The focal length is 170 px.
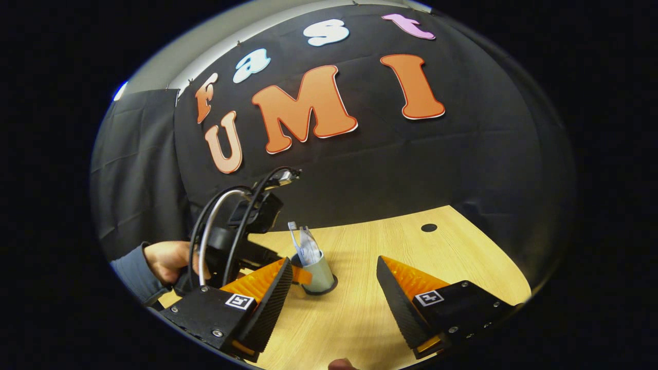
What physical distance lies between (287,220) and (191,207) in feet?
2.209

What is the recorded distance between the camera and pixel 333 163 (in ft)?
1.816

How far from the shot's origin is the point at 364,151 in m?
0.511

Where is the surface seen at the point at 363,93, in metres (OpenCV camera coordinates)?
(0.106, -0.353, 0.433)

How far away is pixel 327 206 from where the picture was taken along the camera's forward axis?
2.064 feet

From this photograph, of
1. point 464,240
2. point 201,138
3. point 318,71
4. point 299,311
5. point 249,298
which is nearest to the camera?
point 249,298

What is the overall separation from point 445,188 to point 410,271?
523 millimetres

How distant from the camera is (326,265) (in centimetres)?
31.8

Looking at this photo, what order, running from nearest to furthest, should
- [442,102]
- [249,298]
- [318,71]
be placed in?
[249,298] < [442,102] < [318,71]

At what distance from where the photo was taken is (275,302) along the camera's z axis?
83mm

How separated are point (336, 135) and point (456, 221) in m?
0.501

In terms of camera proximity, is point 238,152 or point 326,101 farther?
point 238,152

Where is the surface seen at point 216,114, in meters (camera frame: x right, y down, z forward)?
(-0.603, -0.455, 0.616)

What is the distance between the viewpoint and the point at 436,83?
0.334 metres

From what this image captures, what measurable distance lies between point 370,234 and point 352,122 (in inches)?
16.34

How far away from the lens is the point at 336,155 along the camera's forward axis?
0.540 m

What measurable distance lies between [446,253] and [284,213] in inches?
24.69

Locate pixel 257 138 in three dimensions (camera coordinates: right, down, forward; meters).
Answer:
(-0.297, -0.239, 0.589)

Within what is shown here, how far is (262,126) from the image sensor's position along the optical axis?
0.563 meters

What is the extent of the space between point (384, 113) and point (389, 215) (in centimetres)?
40.8

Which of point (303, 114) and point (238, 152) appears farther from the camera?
point (238, 152)

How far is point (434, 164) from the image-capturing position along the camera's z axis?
465 millimetres

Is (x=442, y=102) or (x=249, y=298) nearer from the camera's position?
(x=249, y=298)
